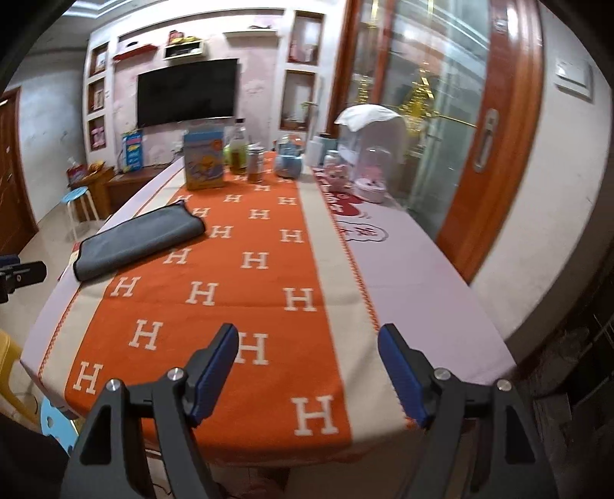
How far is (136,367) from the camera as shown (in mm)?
214

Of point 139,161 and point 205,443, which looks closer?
point 205,443

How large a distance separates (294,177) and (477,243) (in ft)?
1.973

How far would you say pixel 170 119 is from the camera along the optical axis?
1716 mm

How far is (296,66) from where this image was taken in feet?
5.216

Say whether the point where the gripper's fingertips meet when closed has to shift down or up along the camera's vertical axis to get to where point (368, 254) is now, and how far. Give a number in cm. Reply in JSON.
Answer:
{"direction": "up", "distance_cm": 5.8}

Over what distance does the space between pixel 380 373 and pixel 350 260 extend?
0.229m

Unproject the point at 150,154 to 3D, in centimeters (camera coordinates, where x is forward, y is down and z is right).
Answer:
(193.4, -120.1, -172.3)

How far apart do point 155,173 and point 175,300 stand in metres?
2.214

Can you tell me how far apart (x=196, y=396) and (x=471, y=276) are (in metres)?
0.546

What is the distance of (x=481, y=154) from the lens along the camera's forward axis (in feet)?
1.240

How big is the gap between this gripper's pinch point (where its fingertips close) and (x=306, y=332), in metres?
0.180

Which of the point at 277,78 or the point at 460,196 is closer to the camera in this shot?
the point at 460,196

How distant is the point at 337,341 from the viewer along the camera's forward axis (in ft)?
0.968

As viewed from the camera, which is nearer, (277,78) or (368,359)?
(368,359)

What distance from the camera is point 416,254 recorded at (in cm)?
49.1

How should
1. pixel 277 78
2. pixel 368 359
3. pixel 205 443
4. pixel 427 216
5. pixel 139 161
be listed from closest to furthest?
1. pixel 205 443
2. pixel 368 359
3. pixel 427 216
4. pixel 277 78
5. pixel 139 161

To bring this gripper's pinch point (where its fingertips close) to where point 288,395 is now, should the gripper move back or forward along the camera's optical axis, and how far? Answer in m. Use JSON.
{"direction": "forward", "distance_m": 0.100}

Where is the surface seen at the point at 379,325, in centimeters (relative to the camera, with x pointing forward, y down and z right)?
(32.4, 8.8, 10.4)

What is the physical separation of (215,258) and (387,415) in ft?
1.183

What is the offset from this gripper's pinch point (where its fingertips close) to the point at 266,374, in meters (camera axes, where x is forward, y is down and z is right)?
(0.118, 0.090, -0.049)

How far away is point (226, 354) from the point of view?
0.093m

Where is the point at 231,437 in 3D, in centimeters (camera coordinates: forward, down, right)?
(18.1, 17.4, -7.8)

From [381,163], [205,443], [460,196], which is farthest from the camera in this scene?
[381,163]

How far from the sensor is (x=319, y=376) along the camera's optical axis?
25.4 centimetres

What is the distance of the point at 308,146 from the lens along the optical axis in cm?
89.3

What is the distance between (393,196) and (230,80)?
6.410ft
